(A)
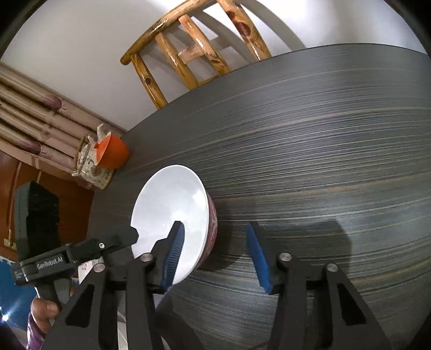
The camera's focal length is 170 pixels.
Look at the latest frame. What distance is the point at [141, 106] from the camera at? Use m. 0.622m
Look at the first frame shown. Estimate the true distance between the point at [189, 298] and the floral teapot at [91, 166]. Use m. 0.389m
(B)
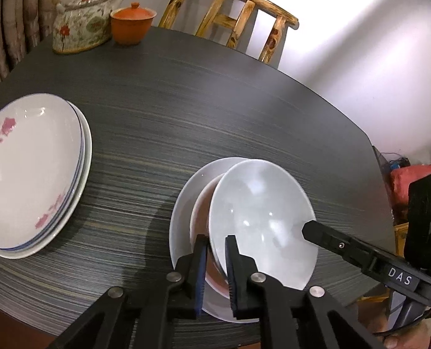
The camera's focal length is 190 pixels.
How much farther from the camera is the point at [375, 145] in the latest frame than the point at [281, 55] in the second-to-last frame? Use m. 0.650m
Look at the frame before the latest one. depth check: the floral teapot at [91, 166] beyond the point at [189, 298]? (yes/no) Yes
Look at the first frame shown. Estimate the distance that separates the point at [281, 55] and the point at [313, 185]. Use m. 0.219m
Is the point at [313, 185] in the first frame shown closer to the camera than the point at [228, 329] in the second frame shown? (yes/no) Yes
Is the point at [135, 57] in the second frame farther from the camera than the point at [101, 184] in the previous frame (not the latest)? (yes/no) No
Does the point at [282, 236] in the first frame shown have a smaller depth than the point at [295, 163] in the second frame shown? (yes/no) Yes
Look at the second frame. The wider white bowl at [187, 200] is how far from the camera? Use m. 0.146m
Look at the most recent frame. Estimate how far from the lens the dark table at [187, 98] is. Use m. 0.271m
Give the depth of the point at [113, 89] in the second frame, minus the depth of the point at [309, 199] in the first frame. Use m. 0.106m
